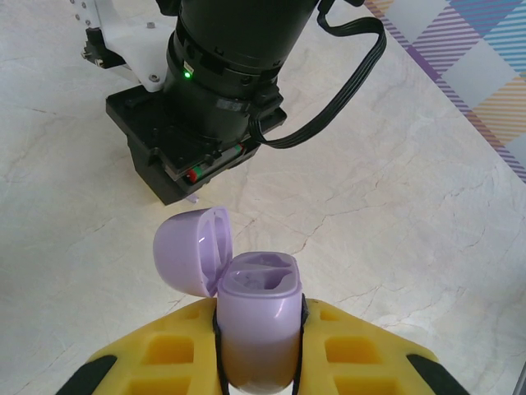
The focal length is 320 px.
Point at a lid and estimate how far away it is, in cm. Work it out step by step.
Position in the image: (192, 242)
Edges: (188, 212), (199, 296)
Size in pixels = √((199 - 188)² + (296 - 212)²) = 85 px
True size ≈ 2.1 cm
Distance = focal length · true size / size in pixels = 320 · 2.1 / 85 = 7.9 cm
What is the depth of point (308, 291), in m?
0.282
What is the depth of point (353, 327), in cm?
7.0
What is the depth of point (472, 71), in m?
0.590
